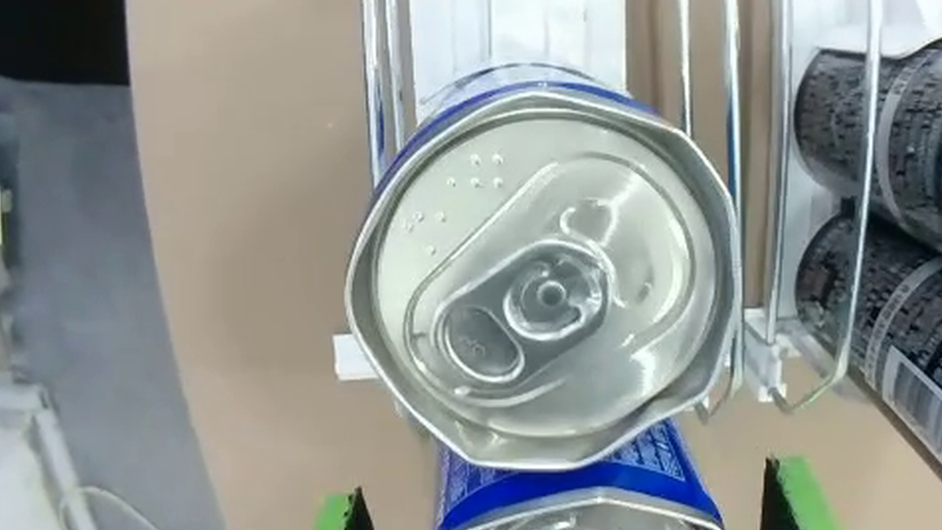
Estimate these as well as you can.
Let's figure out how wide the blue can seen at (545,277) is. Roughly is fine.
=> About 0.05 m
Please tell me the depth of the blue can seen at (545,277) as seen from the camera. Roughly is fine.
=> About 0.09 m
